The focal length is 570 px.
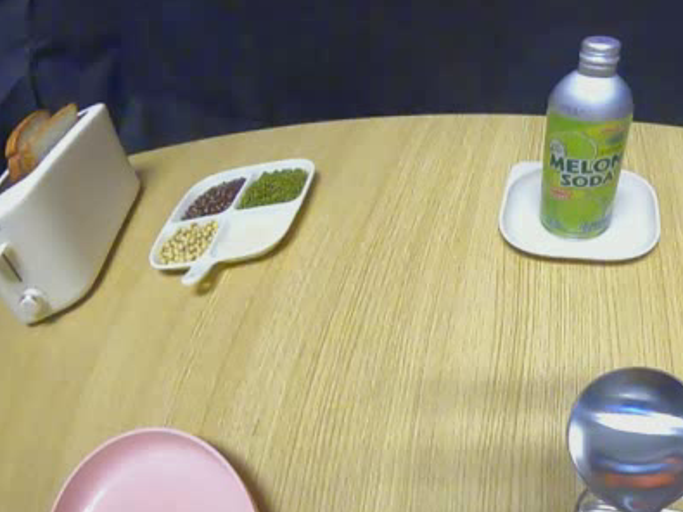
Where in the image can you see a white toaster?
[52,211]

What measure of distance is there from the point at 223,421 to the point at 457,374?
0.19 metres

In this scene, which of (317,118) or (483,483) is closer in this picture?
(483,483)

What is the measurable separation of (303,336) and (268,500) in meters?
0.15

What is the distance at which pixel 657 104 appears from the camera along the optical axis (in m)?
0.64

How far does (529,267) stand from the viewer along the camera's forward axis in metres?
0.45

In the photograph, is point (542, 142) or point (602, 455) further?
point (542, 142)

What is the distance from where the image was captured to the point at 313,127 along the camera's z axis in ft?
2.53

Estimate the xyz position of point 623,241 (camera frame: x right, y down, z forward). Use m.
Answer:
(0.233, -0.020, 0.439)

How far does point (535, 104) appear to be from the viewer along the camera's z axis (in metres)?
0.71

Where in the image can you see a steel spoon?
[638, 438]

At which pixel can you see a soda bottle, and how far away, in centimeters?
[587,139], 37.8 centimeters

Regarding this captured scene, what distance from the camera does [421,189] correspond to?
0.58 metres

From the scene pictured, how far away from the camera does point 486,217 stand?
20.19 inches

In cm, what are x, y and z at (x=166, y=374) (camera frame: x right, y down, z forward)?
(-15.9, 9.7, 47.4)

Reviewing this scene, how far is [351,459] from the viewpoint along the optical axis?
360 mm

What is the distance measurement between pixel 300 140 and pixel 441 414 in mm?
499

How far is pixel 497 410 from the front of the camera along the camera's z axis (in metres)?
0.35

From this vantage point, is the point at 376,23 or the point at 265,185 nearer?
the point at 265,185

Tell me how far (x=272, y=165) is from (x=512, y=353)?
405 millimetres
